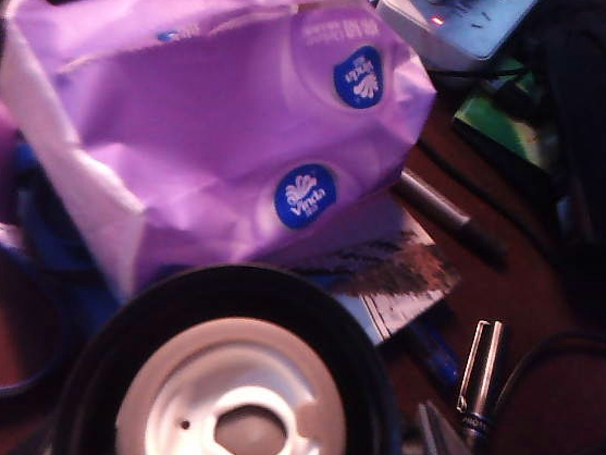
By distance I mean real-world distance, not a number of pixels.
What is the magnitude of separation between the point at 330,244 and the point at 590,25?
0.267 m

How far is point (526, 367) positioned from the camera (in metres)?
0.225

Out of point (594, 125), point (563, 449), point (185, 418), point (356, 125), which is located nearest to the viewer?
point (185, 418)

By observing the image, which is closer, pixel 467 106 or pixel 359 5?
pixel 359 5

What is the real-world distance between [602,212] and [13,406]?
0.853 feet

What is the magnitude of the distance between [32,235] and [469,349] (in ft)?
0.624

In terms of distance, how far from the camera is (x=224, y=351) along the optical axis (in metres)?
0.094

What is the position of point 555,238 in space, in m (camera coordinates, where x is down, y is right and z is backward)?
(0.006, 0.132, -0.263)

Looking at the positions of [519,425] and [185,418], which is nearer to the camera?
[185,418]

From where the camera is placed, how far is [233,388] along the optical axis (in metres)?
0.094

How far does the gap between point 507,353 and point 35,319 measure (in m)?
0.199

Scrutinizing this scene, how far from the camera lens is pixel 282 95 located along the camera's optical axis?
0.167m

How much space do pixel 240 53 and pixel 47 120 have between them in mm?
62

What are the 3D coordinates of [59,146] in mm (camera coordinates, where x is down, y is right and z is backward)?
(-23, -70, -142)

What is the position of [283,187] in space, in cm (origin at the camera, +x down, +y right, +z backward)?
(-1.4, -0.7, -17.3)

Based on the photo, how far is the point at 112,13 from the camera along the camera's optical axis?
149 millimetres

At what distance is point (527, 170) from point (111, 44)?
0.226 meters

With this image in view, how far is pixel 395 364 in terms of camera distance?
212 mm

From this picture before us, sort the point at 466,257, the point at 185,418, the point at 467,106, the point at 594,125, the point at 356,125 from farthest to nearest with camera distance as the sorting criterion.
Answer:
the point at 467,106 → the point at 594,125 → the point at 466,257 → the point at 356,125 → the point at 185,418

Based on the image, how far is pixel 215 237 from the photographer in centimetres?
15.6

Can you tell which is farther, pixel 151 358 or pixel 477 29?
pixel 477 29

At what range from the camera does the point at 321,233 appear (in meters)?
0.214

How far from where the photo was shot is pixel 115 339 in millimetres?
92
